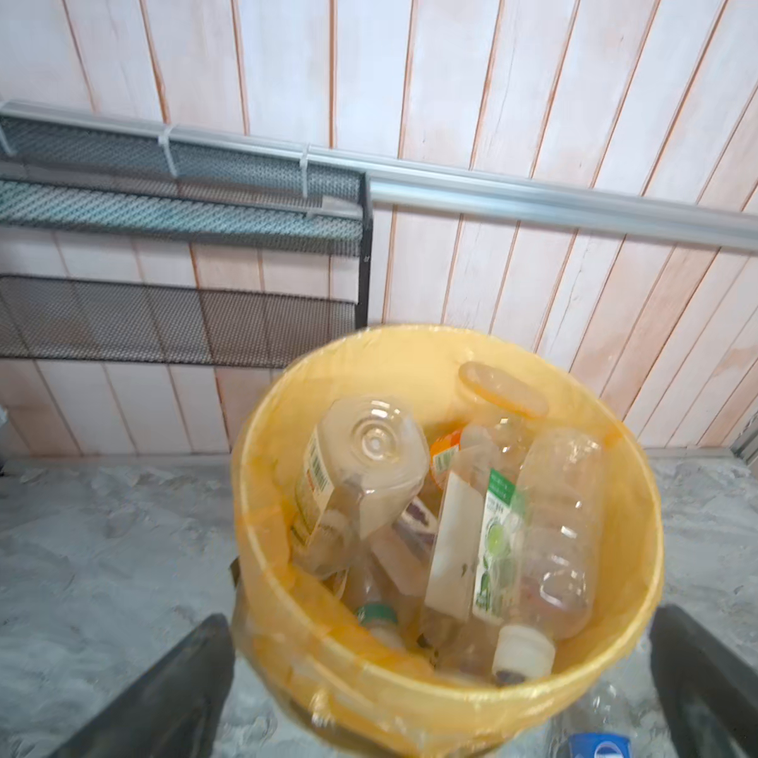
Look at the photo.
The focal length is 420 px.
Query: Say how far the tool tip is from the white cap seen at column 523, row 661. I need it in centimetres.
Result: about 15.0cm
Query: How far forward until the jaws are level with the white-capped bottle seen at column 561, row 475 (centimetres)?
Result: about 17.4cm
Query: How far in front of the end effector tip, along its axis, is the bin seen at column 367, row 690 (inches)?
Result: about 2.1in
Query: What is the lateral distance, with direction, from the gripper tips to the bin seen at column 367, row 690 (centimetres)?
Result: left 3.1cm
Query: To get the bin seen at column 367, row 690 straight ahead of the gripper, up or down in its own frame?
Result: down
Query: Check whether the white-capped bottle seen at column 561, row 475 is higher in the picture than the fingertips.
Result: yes
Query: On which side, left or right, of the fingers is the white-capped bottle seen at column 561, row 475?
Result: right
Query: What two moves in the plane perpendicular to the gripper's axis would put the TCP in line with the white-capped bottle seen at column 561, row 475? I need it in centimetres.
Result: right 8.6cm / down 9.1cm
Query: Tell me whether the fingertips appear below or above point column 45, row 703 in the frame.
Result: above
